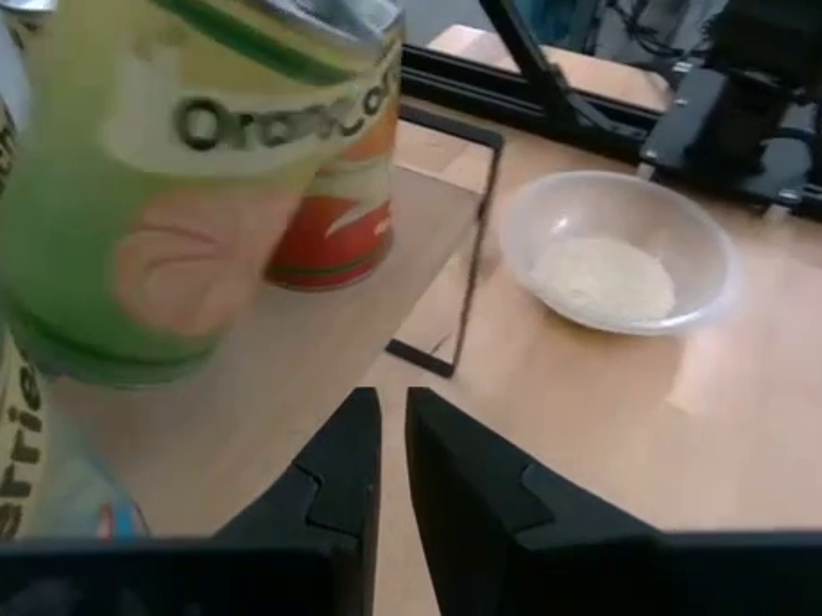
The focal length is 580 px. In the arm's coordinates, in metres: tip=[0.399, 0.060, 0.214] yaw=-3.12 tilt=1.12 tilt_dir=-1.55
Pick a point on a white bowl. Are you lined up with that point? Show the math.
White bowl: at (577, 205)
Where the gripper would land if lowered vertically: below the picture
Offset right in the picture ≈ 0.170 m
Offset up in the picture ≈ 0.312 m
Picture right, in the arm's axes = (cos(yaw), sin(yaw)) = (cos(-3.12), sin(-3.12)) = (-1.000, -0.022)
Picture up, in the arm's axes = (-sin(yaw), cos(yaw)) = (0.022, -1.000)
Move = offset right × picture right + offset up × picture up = 0.170 × (-1.000, -0.022) + 0.312 × (0.022, -1.000) = (-0.163, -0.316) m
Target = tip + move = (0.399, 0.060) + (-0.163, -0.316) = (0.236, -0.256) m
Distance to move = √((-0.163)² + (-0.316)²) = 0.356 m
Lined up (within 0.02 m)? 0.356 ≥ 0.02, so no
